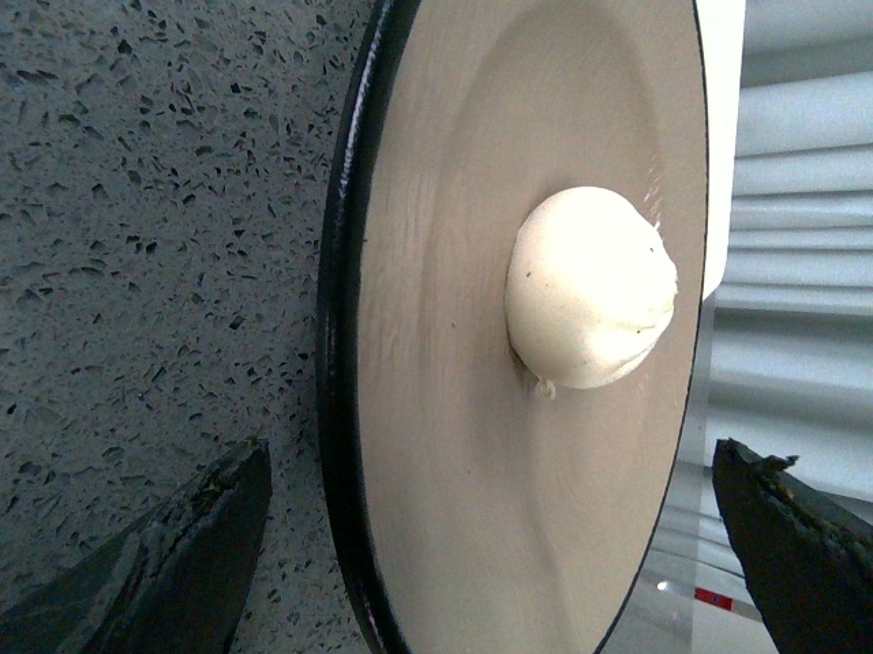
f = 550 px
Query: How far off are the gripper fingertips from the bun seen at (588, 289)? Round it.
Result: Estimated at 6 centimeters.
